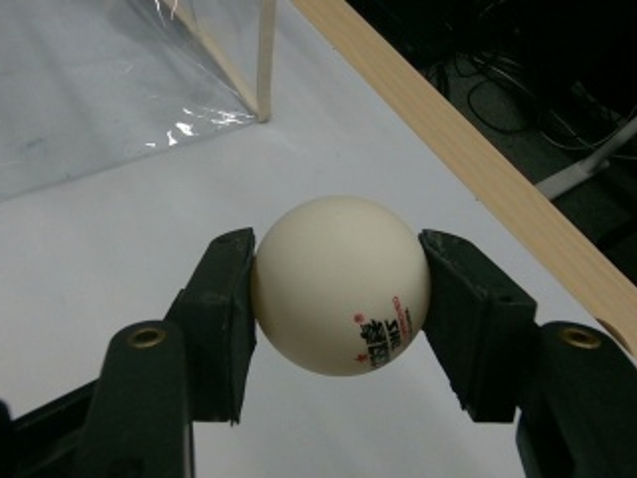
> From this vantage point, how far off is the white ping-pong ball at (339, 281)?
6.9 centimetres
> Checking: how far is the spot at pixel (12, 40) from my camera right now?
31.4 centimetres
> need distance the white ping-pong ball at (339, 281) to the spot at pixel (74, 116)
29.7 centimetres
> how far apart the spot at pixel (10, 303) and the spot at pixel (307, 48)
32.2 centimetres
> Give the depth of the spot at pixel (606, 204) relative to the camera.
143.2 centimetres
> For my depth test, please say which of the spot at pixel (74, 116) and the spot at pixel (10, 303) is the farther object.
the spot at pixel (74, 116)
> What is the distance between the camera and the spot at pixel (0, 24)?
31.9 centimetres
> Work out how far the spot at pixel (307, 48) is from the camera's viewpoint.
40.8 centimetres
